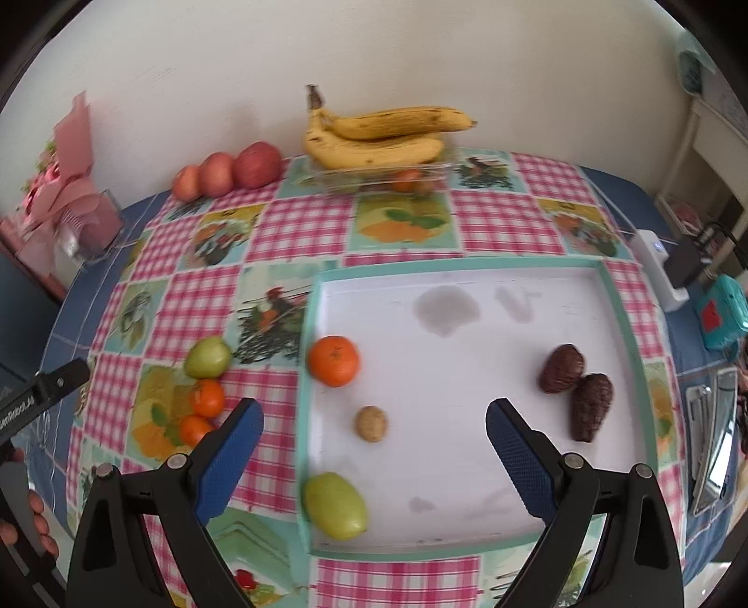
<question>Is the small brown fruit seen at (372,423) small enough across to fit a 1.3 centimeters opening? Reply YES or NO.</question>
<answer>NO</answer>
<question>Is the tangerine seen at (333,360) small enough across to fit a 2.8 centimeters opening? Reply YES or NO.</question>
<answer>NO</answer>
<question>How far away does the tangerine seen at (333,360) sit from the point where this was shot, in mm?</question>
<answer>204</answer>
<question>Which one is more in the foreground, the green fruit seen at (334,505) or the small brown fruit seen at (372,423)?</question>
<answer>green fruit</answer>
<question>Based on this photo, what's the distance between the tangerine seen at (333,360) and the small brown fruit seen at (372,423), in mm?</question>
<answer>53</answer>
